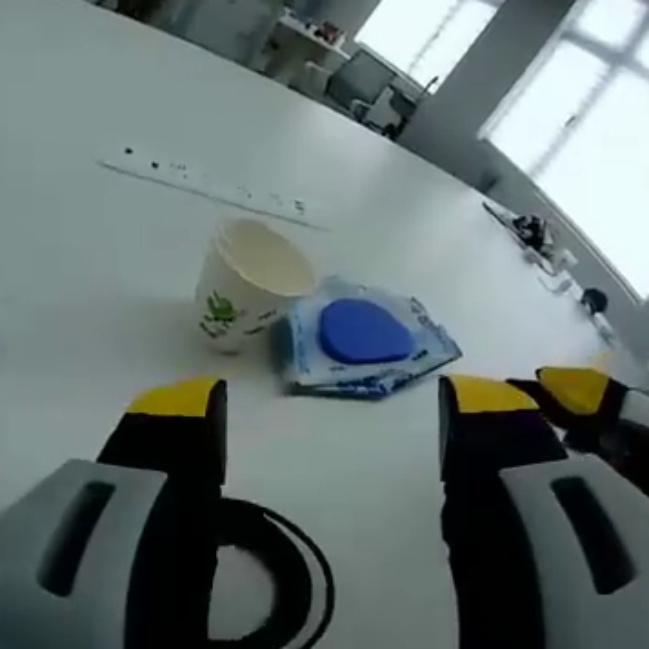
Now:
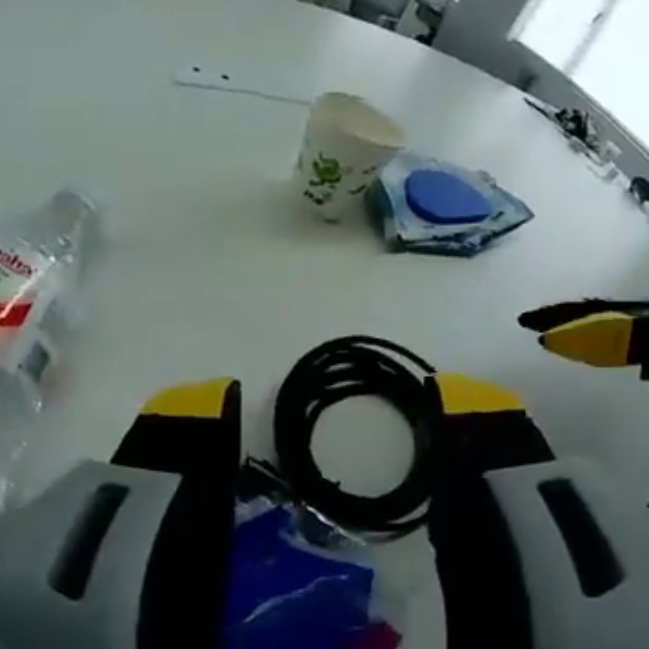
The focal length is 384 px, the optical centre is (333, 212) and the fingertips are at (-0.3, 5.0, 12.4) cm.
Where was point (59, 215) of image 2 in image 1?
out of view
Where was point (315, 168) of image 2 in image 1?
[209, 304]
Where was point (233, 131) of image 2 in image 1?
[147, 233]
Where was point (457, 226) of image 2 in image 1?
[370, 367]
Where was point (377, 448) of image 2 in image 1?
[244, 600]
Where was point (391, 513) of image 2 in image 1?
[268, 648]
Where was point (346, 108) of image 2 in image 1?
[253, 243]
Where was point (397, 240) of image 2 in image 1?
[295, 386]
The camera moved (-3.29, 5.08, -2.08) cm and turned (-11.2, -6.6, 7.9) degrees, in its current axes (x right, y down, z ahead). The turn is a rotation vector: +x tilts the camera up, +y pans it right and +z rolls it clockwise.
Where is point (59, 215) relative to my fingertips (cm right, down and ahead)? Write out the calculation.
Same point in image 1: out of view, so can't triangulate
Depth by eye ≈ 14.3 cm
Right of the camera ≈ -12.6 cm
Down from the camera ≈ 0.2 cm
From the fingertips = (right, down, depth) - fingertips = (-12.6, 0.2, 14.3) - (-0.3, 5.0, 12.4) = (-12.3, -4.8, 1.9) cm
Would closing now pinch that exact spot? no
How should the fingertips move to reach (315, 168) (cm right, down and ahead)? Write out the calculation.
Same point in image 1: (209, 304)
Lens distortion: too large to triangulate
Depth by eye ≈ 27.0 cm
Right of the camera = (x - centre x) × depth / focal length = (315 - 333) × 27.0 / 384 = -1.3 cm
Down from the camera = (y - centre y) × depth / focal length = (168 - 212) × 27.0 / 384 = -3.1 cm
From the fingertips = (right, down, depth) - fingertips = (-1.3, -3.1, 27.0) - (-0.3, 5.0, 12.4) = (-1.0, -8.1, 14.6) cm
Would closing now pinch that exact spot? no
